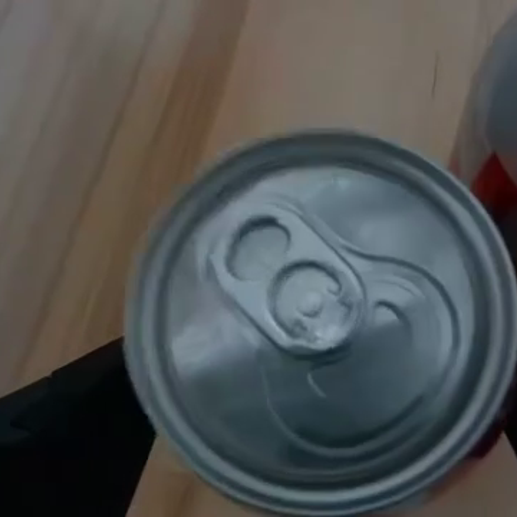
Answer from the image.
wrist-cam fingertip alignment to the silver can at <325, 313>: 0.2 inches to the left, then 1.0 inches up
